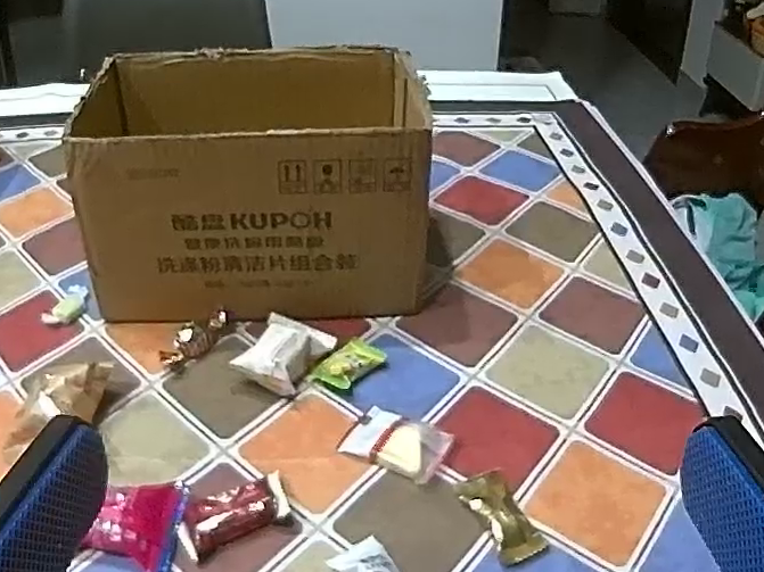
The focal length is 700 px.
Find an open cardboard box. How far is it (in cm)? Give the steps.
Position in the image: (260, 180)
Edges: (69, 191), (428, 178)
Apparent size = sqrt((428 - 69)**2 + (191 - 178)**2) = 359 px
True size ~ 22.8 cm
Distance from the camera = focal length * true size / apparent size = 700 * 22.8 / 359 = 44.5 cm
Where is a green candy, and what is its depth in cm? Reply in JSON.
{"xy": [347, 364], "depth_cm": 44.0}
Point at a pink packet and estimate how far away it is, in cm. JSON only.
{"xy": [134, 517], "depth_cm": 32.2}
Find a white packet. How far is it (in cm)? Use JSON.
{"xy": [282, 350], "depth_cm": 43.1}
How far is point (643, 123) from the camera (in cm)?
254.2
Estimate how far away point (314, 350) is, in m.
0.453
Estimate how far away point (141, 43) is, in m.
1.195
